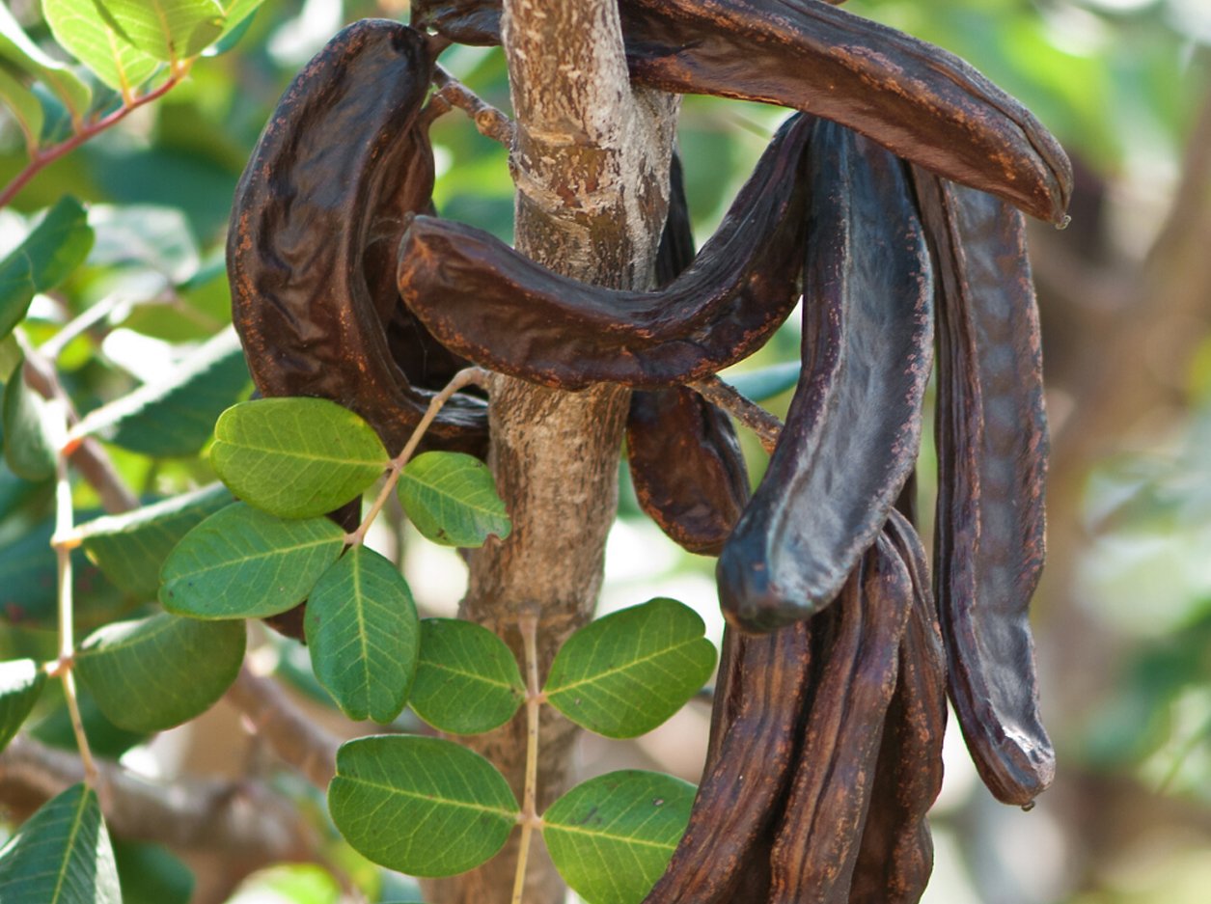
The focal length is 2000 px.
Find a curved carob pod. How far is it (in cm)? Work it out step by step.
Location: (988, 480)
Edge pixels: (969, 190), (1003, 800)
Span in the image = sqrt((1003 - 969)**2 + (800 - 190)**2) = 611 px
Actual span ~ 13.1 cm
Distance from the camera = focal length * actual span / span in the image = 2000 * 13.1 / 611 = 42.9 cm
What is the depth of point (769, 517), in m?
0.362
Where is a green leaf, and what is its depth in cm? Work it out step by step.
Location: (421, 805)
Edge pixels: (328, 785), (512, 827)
Span in the image = sqrt((512 - 328)**2 + (827 - 785)**2) = 189 px
Actual span ~ 4.1 cm
Distance from the camera = focal length * actual span / span in the image = 2000 * 4.1 / 189 = 43.4 cm
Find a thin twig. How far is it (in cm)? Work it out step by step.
Location: (740, 409)
Edge pixels: (698, 380), (778, 436)
Span in the image = sqrt((778 - 698)**2 + (436 - 380)**2) = 98 px
Actual span ~ 2.0 cm
Distance from the camera = focal length * actual span / span in the image = 2000 * 2.0 / 98 = 40.8 cm
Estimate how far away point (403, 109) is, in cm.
41.9
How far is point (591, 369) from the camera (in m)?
0.401
